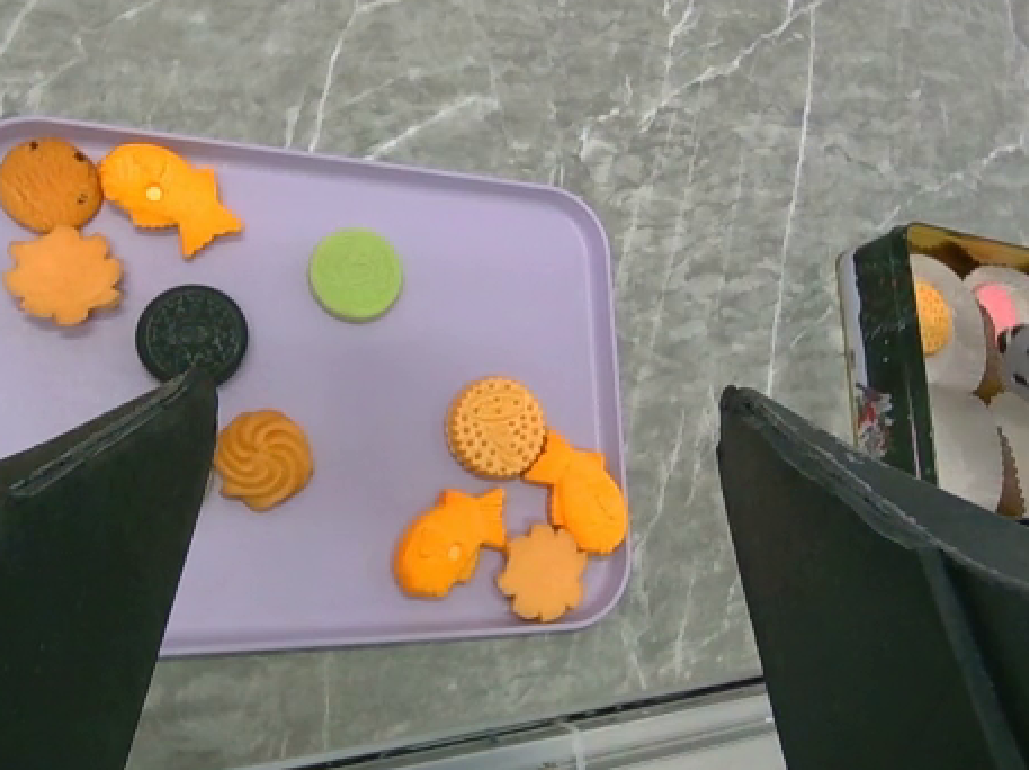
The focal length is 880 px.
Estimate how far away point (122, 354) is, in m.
0.37
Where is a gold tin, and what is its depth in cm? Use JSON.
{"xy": [890, 415], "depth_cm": 49.4}
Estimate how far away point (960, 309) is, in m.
0.55
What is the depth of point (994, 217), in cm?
62.5
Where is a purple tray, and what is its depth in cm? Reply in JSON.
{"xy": [505, 257], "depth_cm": 45.6}
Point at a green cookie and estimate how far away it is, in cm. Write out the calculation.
Location: (354, 273)
Endpoints: (309, 275), (401, 275)
Size in pixels = 401 - 309 = 92 px
Actual size: about 4.4 cm
Distance from the camera = focal length * actual size / size in pixels = 880 * 4.4 / 92 = 42.1 cm
